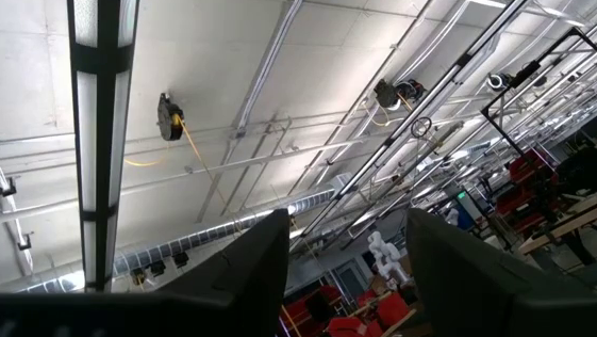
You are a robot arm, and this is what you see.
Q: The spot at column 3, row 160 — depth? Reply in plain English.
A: The estimated depth of the spot at column 3, row 160 from the camera is 7.9 feet.
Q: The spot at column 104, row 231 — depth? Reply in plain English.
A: The estimated depth of the spot at column 104, row 231 from the camera is 7.5 feet.
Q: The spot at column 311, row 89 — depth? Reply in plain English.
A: The estimated depth of the spot at column 311, row 89 from the camera is 10.7 feet.
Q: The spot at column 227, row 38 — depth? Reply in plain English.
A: The estimated depth of the spot at column 227, row 38 from the camera is 7.9 feet.
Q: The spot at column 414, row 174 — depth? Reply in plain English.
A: The estimated depth of the spot at column 414, row 174 from the camera is 16.5 feet.
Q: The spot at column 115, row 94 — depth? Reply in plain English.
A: The estimated depth of the spot at column 115, row 94 from the camera is 4.9 feet.
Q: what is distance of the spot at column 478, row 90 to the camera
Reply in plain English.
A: The photo places the spot at column 478, row 90 at a depth of 14.2 feet.
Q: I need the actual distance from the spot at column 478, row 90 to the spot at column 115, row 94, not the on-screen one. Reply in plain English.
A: A string stretched from the spot at column 478, row 90 to the spot at column 115, row 94 would measure 14.0 feet.
